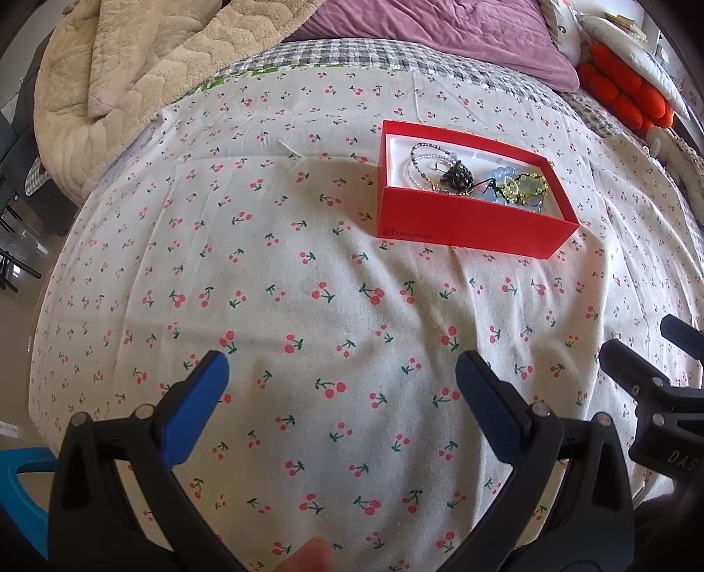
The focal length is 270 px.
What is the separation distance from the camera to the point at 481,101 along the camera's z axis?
30.3cm

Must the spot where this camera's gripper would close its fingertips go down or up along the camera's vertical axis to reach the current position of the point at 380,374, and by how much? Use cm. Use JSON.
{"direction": "down", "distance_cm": 2.9}

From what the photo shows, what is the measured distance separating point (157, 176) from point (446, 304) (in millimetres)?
355

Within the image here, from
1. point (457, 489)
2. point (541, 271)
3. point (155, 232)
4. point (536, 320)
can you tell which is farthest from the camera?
point (155, 232)

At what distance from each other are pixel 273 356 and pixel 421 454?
11.8 cm

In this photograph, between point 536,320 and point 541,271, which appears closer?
point 536,320

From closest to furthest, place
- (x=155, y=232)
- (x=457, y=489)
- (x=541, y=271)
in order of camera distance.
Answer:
(x=457, y=489)
(x=541, y=271)
(x=155, y=232)

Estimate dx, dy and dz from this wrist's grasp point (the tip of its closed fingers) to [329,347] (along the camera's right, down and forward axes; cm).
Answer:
(-0.7, 1.2, 4.5)

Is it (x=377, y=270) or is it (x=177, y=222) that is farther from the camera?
(x=177, y=222)

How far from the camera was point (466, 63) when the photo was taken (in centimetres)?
35.4

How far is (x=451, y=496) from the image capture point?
4.79 inches

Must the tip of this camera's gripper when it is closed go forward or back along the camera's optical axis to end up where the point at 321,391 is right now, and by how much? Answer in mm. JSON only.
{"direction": "forward", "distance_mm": 30}

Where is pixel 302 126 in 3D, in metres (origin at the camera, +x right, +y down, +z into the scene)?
(-0.043, -0.167, 0.265)

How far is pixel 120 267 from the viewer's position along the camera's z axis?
0.22m

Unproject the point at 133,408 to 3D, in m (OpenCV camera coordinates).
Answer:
(-0.168, 0.106, 0.152)

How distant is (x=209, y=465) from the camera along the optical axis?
0.14 metres

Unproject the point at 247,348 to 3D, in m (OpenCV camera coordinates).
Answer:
(-0.064, 0.049, 0.175)

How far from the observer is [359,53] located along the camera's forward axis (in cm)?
32.9

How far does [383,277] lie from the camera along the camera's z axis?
0.20m

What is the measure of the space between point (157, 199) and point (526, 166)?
405mm

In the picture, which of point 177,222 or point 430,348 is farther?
point 177,222

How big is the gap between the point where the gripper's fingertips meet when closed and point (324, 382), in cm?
4.8

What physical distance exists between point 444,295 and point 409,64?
0.37 metres

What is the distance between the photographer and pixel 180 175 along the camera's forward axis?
0.871ft

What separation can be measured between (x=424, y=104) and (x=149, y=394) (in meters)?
0.45

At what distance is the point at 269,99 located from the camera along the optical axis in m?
0.31

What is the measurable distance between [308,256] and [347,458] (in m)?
0.15
